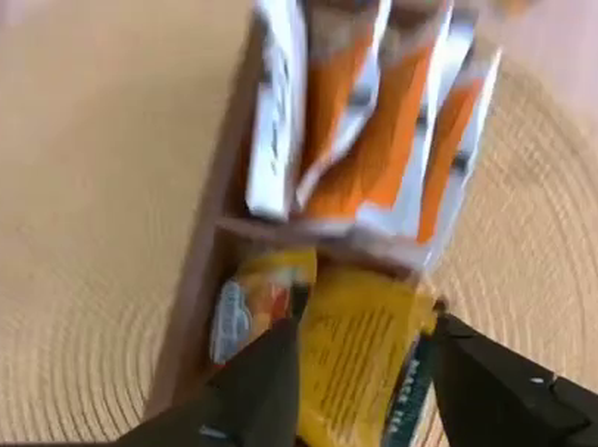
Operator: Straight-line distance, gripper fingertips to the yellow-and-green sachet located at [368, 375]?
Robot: 4.5 cm
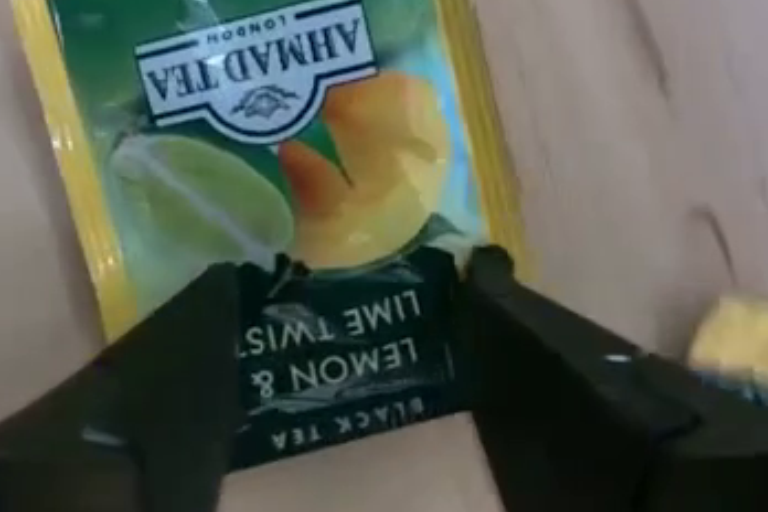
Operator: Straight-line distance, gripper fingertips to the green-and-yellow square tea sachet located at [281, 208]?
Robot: 2.2 cm
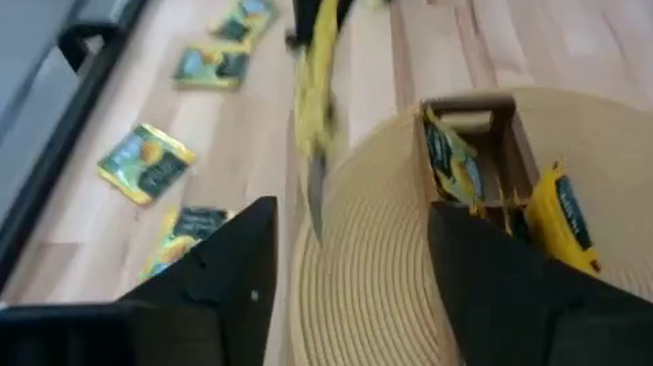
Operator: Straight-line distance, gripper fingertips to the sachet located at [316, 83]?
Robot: 4.0 cm
